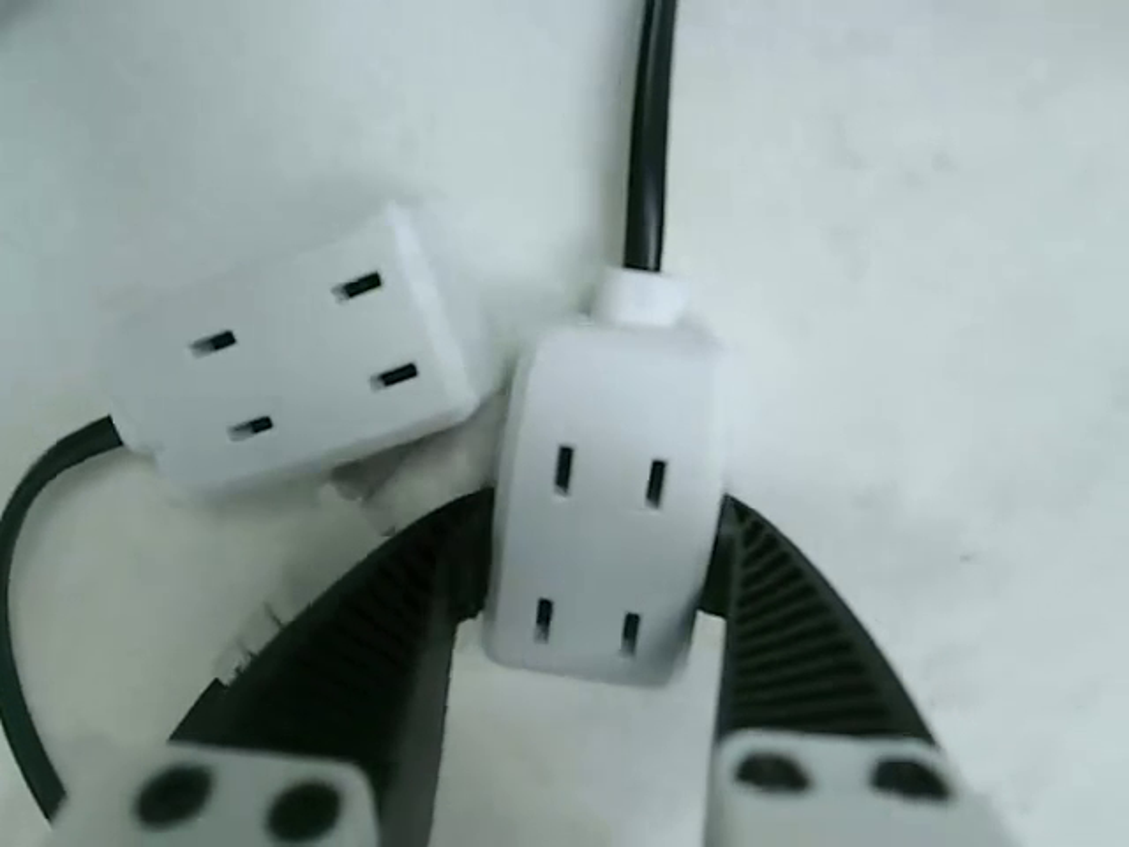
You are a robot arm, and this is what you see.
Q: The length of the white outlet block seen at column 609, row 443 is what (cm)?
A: 6.0 cm
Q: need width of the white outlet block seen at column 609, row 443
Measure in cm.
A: 3.2 cm
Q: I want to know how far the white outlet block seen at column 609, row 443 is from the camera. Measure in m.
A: 0.112 m
